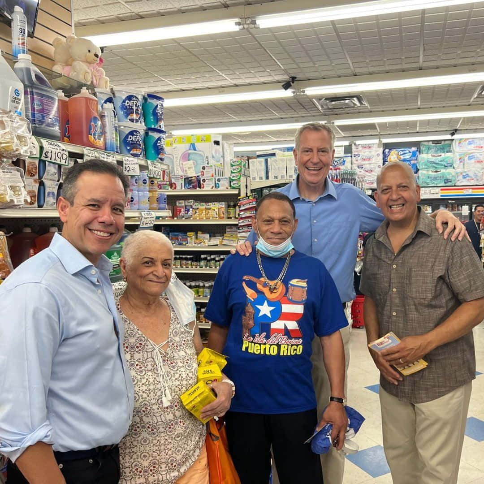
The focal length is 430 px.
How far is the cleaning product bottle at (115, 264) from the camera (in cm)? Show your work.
Opposite edges: (113, 245), (113, 282)
Physical size ≈ 21.3 cm
Size in the image = 282 − 245 = 37 px
Distance = focal length × physical size / size in the image = 430 × 21.3 / 37 = 247.5 cm
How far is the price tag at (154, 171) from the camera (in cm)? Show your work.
Opposite edges: (154, 161), (154, 178)
Physical size ≈ 10.8 cm
Size in the image = 178 − 161 = 17 px
Distance = focal length × physical size / size in the image = 430 × 10.8 / 17 = 273.2 cm
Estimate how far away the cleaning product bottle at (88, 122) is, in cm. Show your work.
Opposite edges: (83, 88), (90, 148)
Physical size ≈ 29.9 cm
Size in the image = √((90 − 83)² + (148 − 88)²) = 60 px
Distance = focal length × physical size / size in the image = 430 × 29.9 / 60 = 214.3 cm
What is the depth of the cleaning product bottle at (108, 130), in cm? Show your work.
Opposite edges: (106, 103), (113, 152)
Physical size ≈ 26.9 cm
Size in the image = √((113 − 106)² + (152 − 103)²) = 49 px
Distance = focal length × physical size / size in the image = 430 × 26.9 / 49 = 236.1 cm
